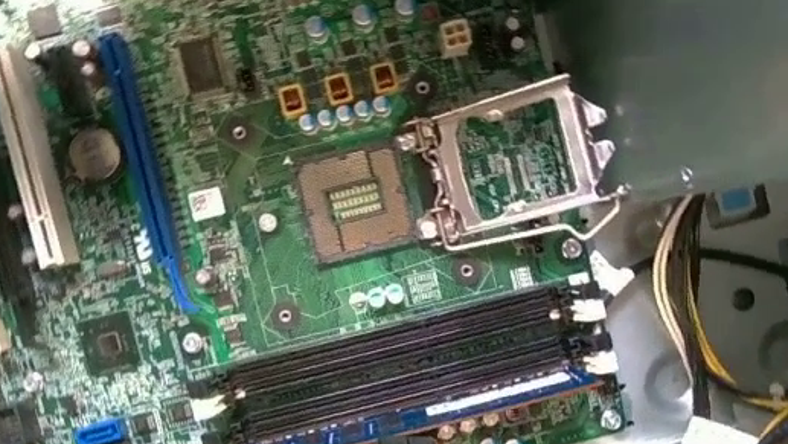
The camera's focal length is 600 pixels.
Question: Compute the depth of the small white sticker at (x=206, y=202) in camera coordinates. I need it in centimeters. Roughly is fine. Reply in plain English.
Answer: The depth of the small white sticker at (x=206, y=202) is 24 centimeters.

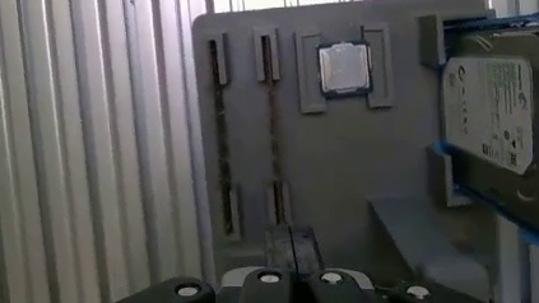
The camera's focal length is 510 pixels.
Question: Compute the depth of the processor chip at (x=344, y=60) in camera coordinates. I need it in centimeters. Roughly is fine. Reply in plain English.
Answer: The depth of the processor chip at (x=344, y=60) is 34 centimeters.

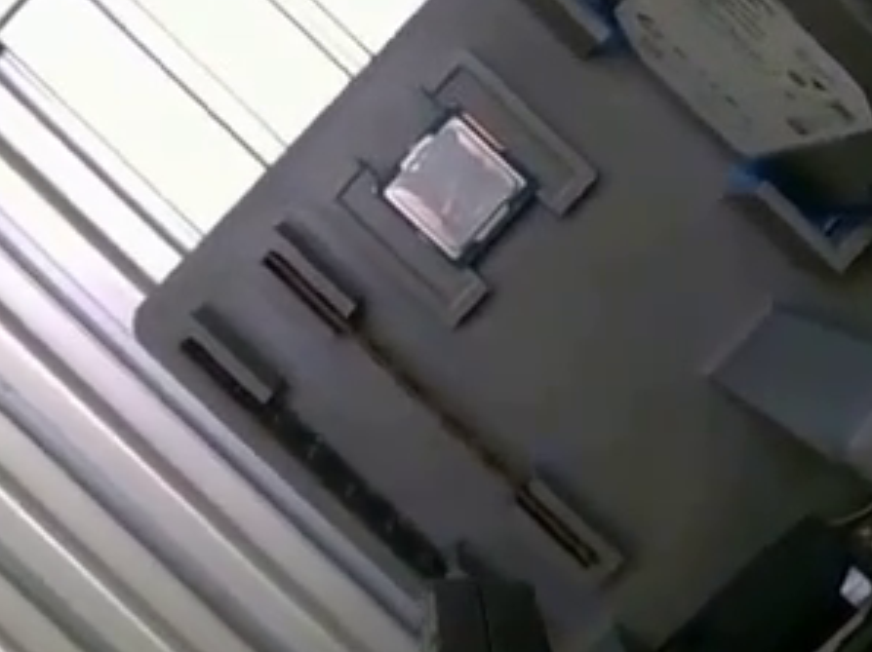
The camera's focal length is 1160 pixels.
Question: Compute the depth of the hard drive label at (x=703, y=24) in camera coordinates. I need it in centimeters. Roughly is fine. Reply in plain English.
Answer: The depth of the hard drive label at (x=703, y=24) is 28 centimeters.

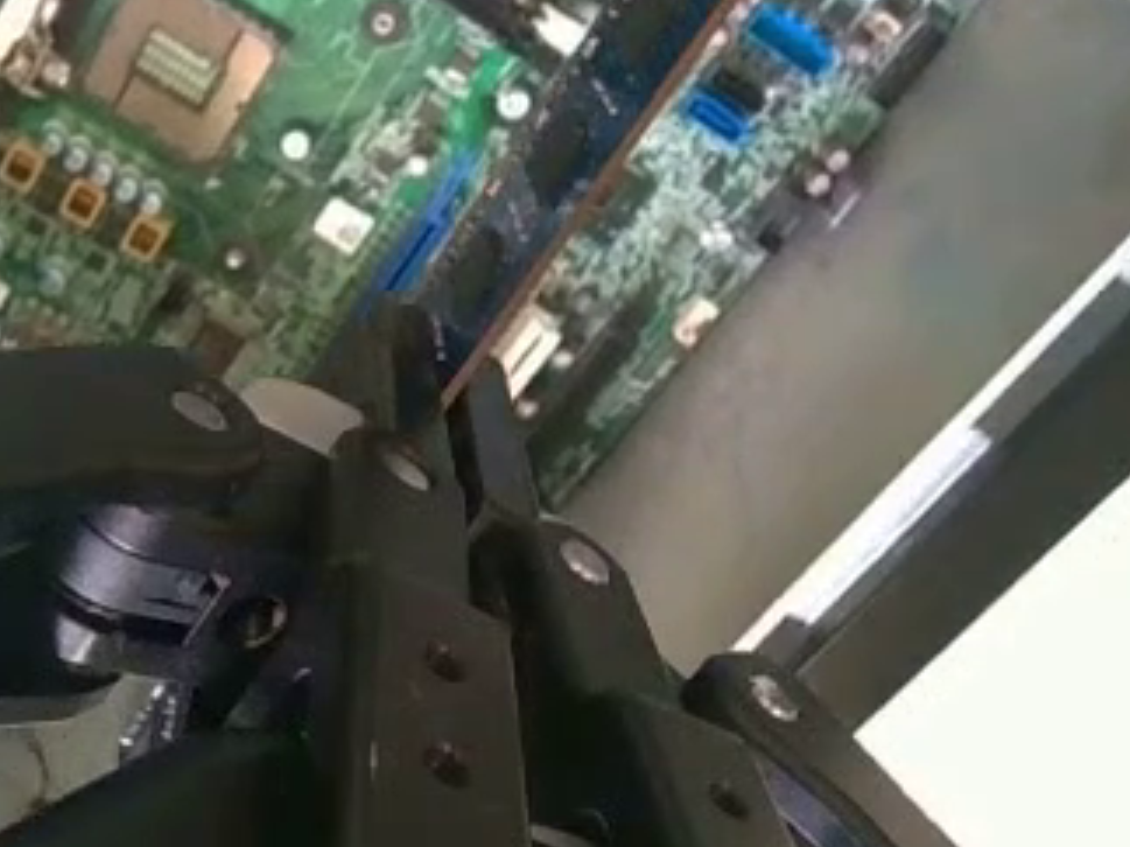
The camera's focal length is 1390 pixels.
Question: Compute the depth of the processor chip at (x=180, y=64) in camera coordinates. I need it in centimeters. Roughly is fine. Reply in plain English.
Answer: The depth of the processor chip at (x=180, y=64) is 35 centimeters.

